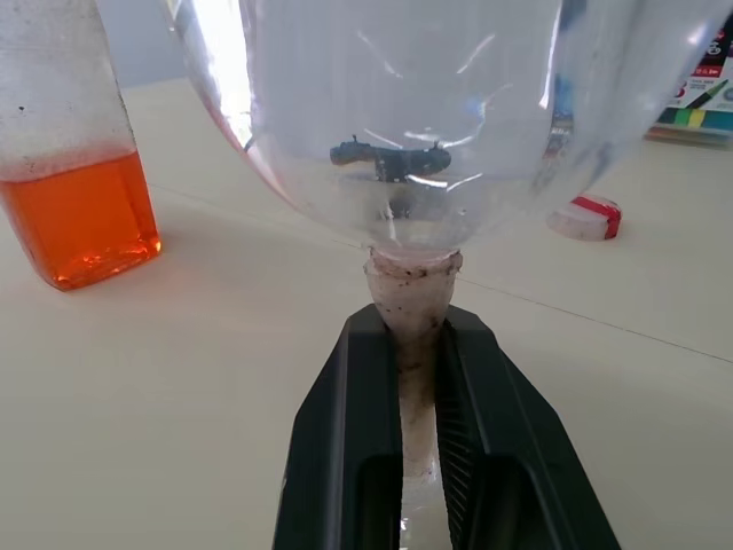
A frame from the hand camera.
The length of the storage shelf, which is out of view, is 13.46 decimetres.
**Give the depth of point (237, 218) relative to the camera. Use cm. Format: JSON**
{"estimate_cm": 28}

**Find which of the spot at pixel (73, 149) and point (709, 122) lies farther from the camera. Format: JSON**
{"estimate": "point (709, 122)"}

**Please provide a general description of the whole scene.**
A black gripper grasps the narrow stem of a clear, rounded object above a pale table. A transparent container partly filled with orange liquid stands to the left, while a small red-and-white item lies on the table to the right. Part of a colourful package is visible in the upper right corner.

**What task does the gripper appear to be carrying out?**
The gripper appears to be holding a clear, rounded object by its narrow stem above a pale tabletop.

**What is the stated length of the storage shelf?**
13.46 decimetres

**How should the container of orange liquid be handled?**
It should be kept upright and moved steadily so that the liquid does not spill.

